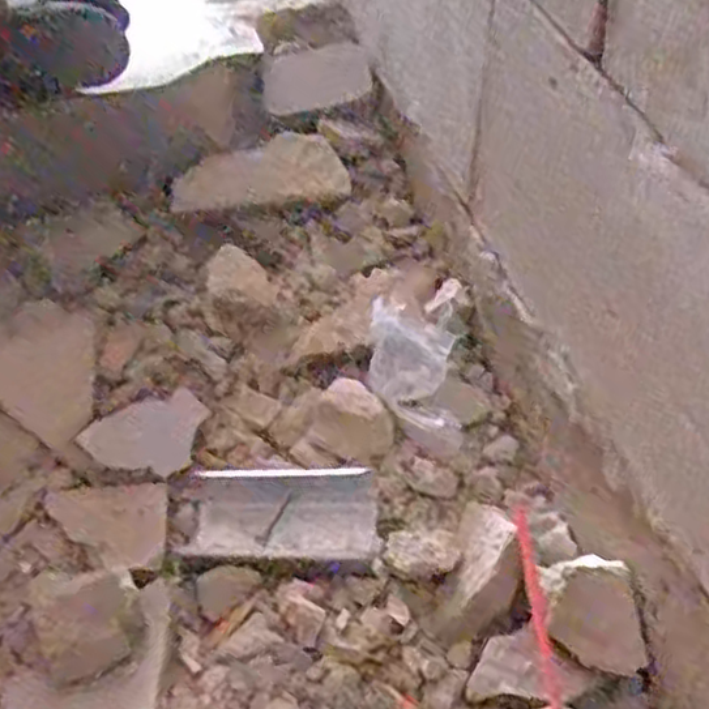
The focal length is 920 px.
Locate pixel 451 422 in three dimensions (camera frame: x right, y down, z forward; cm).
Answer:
(7.8, 5.5, 74.4)

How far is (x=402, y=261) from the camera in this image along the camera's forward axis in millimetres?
887

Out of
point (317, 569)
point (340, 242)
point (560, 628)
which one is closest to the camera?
point (560, 628)

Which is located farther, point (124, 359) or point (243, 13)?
point (243, 13)

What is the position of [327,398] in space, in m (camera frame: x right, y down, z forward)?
(-0.022, 0.036, 0.758)

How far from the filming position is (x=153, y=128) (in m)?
0.87

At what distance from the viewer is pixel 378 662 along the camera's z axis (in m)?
0.64

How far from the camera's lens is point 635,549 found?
23.74 inches

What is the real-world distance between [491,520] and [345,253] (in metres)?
0.33

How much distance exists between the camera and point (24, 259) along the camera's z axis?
0.81 m

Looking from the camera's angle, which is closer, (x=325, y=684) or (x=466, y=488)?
(x=325, y=684)

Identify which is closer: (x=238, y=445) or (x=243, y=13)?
(x=238, y=445)

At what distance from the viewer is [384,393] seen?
2.542ft

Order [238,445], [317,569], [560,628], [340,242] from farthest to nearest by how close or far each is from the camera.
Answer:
[340,242], [238,445], [317,569], [560,628]

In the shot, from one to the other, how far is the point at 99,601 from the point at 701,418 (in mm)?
408

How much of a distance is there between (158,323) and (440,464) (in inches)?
11.60

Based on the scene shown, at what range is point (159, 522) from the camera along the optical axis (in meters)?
0.72

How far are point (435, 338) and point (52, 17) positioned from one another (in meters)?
0.41

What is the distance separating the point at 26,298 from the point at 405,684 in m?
0.46

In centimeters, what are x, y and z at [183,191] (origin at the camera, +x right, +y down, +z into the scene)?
(-16.4, -15.6, 89.2)

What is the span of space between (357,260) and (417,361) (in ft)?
0.50

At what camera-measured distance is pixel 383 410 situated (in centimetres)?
75.3

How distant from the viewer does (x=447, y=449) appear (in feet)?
2.42
